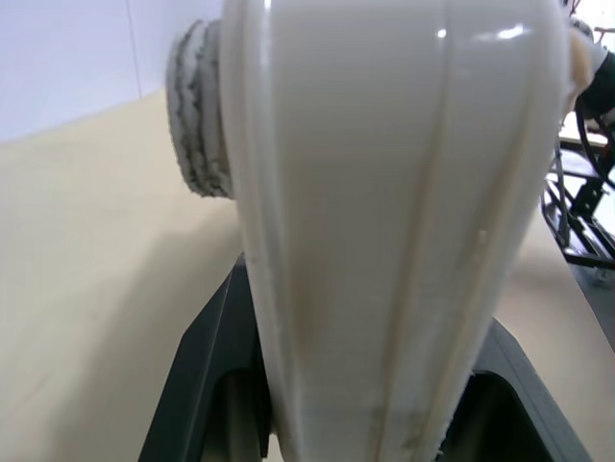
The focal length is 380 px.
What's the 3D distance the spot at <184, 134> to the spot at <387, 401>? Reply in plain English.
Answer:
The direct distance between the spot at <184, 134> and the spot at <387, 401> works out to 0.054 metres.
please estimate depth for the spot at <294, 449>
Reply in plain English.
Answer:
The spot at <294, 449> lies at roughly 0.066 metres from the camera.
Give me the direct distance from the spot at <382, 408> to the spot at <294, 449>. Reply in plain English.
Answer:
A straight line from the spot at <382, 408> to the spot at <294, 449> would be 0.018 metres long.
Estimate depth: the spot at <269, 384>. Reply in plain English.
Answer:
The spot at <269, 384> lies at roughly 0.062 metres from the camera.
